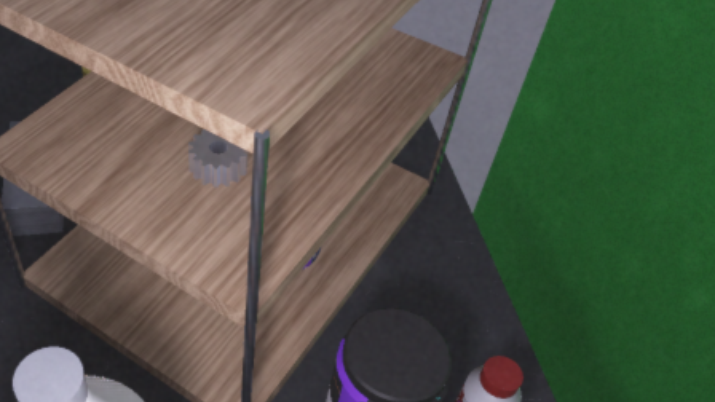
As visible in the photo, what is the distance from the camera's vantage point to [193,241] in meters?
0.523

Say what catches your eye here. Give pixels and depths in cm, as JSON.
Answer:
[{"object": "jar", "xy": [385, 391], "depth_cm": 52.6}]

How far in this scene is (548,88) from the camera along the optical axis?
1376 millimetres

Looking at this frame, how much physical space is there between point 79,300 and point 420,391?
33.4 centimetres

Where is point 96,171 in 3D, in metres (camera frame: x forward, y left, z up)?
(0.555, 0.204, 0.023)

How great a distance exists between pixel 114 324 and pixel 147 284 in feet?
0.173

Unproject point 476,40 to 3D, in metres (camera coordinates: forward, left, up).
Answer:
(0.695, -0.105, 0.146)

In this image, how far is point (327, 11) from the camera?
44.4 cm

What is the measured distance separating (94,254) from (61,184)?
0.178 m

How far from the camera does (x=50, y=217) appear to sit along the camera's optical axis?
0.715 meters

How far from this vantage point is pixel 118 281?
686mm

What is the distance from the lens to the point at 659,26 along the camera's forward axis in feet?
3.557

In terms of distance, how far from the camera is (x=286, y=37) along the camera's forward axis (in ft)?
1.384

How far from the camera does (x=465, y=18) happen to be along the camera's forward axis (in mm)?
2476
